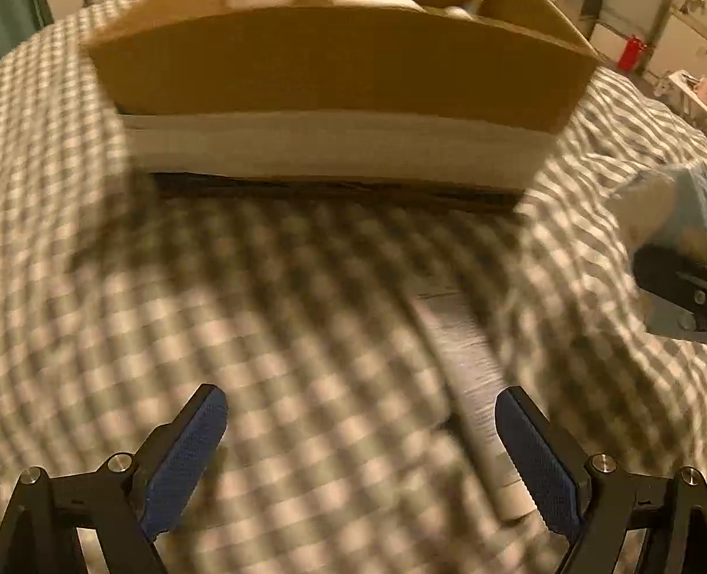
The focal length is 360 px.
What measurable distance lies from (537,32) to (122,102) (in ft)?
0.698

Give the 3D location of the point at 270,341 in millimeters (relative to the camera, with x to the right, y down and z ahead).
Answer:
(-36, 23, 150)

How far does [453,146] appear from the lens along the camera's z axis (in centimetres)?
14.2

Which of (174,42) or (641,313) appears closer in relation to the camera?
(174,42)

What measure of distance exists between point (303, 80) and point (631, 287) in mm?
210

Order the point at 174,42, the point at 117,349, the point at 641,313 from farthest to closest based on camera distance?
1. the point at 641,313
2. the point at 117,349
3. the point at 174,42

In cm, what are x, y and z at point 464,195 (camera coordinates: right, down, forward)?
(5.9, -4.9, 17.8)

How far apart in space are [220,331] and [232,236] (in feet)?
0.163

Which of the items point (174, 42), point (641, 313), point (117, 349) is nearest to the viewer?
point (174, 42)

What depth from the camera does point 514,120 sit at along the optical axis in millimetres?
125

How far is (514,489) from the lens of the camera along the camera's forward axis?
0.125m

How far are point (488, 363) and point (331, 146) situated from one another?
118 millimetres

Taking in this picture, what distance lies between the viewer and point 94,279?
0.140 meters

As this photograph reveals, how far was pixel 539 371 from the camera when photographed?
154 mm

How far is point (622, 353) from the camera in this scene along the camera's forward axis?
5.84 inches

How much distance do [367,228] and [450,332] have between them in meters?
0.066

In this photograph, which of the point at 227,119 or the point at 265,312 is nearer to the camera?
the point at 227,119

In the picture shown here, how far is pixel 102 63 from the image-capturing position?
9.9 centimetres

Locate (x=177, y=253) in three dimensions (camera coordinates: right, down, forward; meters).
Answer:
(-0.085, -0.016, 0.157)

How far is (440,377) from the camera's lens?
0.146m

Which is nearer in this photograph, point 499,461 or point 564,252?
point 499,461

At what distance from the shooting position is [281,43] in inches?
4.00

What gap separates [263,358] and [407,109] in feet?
0.383
